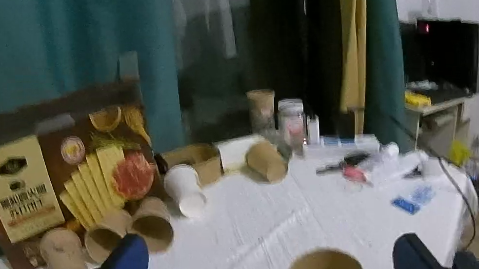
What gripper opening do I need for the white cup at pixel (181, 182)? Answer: 0.059 m
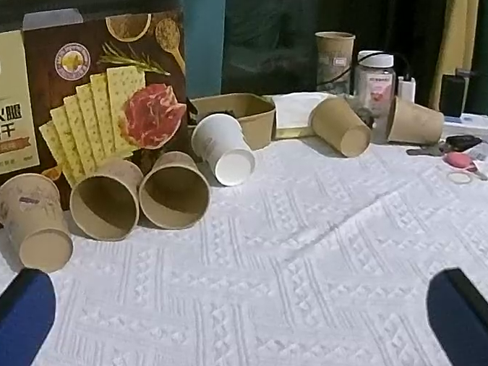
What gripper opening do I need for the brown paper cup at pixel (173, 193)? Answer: 0.080 m
